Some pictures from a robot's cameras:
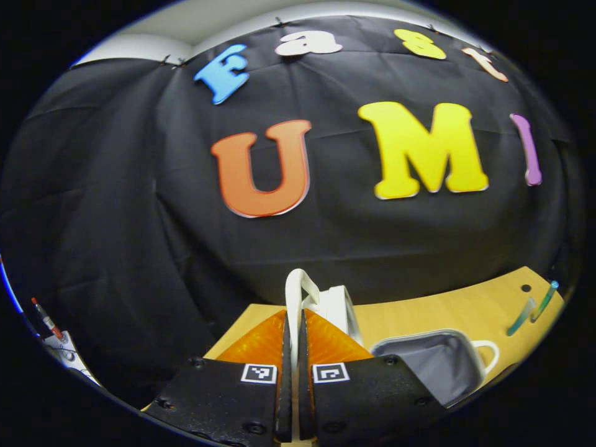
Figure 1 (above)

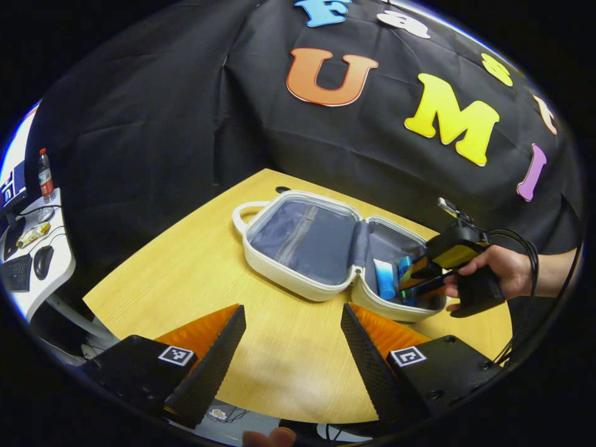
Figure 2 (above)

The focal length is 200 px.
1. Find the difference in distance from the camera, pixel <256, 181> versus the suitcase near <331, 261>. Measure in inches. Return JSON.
{"value_in": 11.4}
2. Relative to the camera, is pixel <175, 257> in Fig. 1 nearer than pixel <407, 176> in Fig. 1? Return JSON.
{"value": false}
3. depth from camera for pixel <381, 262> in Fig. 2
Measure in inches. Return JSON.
{"value_in": 16.5}
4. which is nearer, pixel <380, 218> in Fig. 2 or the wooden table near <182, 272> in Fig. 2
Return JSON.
{"value": "wooden table near <182, 272> in Fig. 2"}
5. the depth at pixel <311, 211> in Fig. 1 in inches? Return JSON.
{"value_in": 20.5}
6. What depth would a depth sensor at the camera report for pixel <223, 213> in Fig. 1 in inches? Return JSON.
{"value_in": 22.6}
